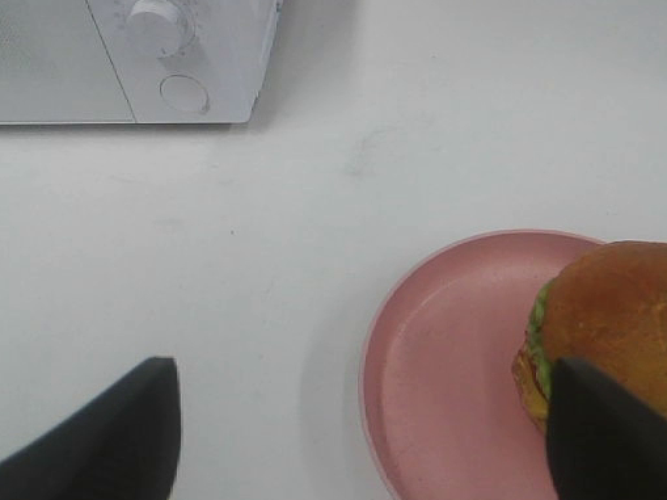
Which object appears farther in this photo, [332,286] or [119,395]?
[332,286]

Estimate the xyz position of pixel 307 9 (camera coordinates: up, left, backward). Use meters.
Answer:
(0.241, 0.026, -0.655)

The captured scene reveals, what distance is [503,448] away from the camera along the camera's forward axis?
349 mm

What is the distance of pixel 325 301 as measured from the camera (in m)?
0.426

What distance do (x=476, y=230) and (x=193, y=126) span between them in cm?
25.5

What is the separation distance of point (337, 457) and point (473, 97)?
0.326m

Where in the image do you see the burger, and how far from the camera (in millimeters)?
(654,323), 275 millimeters

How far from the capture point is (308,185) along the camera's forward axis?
495 mm

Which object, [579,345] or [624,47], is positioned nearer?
[579,345]

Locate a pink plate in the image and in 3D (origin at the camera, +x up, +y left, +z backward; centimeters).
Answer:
(444, 402), at (-8.6, -6.3, -36.9)

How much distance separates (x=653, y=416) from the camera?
0.093 metres

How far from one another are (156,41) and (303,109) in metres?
0.143

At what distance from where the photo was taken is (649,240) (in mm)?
435

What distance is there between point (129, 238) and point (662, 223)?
0.374 meters

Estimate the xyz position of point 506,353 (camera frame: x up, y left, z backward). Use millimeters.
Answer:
(-61, -102, -385)

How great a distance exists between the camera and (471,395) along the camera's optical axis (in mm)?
370

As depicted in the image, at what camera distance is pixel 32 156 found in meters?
0.544

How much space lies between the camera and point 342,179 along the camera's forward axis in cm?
49.6

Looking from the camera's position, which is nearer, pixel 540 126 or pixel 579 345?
pixel 579 345
